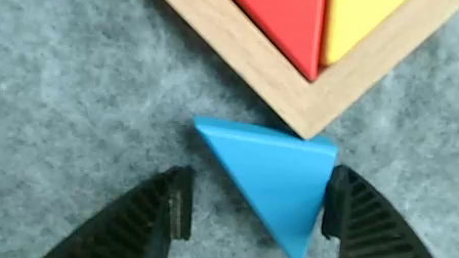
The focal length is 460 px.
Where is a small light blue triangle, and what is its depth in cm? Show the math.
Location: (278, 174)
Opposite edges: (243, 196), (326, 138)
Size in pixels = sqrt((326 - 243)^2 + (196 - 138)^2) = 101 px
True size: about 2.4 cm
Distance = focal length * true size / size in pixels = 460 * 2.4 / 101 = 10.9 cm
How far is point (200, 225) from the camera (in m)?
0.12
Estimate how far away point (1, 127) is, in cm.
11.0
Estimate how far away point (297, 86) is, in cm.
10.2
